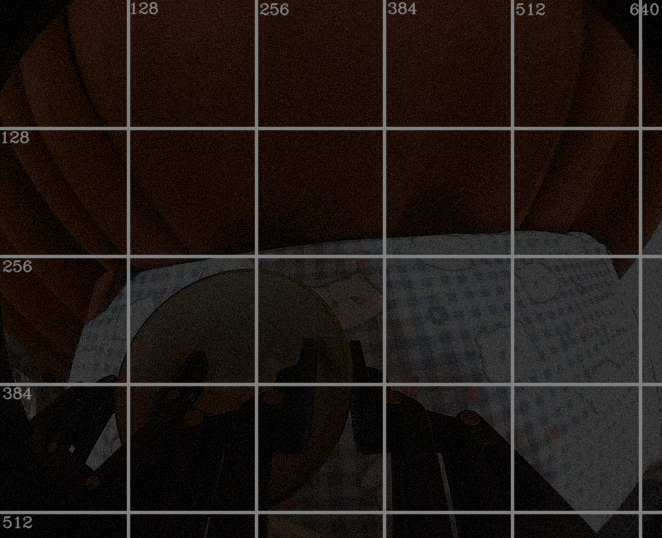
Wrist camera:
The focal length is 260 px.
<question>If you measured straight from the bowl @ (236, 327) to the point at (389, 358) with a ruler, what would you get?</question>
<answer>Roughly 0.193 meters</answer>
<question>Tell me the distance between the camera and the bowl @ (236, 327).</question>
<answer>Roughly 0.131 meters</answer>
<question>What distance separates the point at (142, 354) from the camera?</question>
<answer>Roughly 0.109 meters</answer>
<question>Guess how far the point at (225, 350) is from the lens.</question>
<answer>Roughly 0.132 meters</answer>
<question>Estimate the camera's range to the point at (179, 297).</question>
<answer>Roughly 0.121 meters</answer>
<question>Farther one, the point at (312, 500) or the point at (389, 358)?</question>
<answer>The point at (389, 358)</answer>
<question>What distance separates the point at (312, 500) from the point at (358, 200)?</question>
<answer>Roughly 0.357 meters</answer>
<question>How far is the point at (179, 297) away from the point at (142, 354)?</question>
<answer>Roughly 0.040 meters</answer>
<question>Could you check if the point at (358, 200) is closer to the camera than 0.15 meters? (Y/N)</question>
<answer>N</answer>
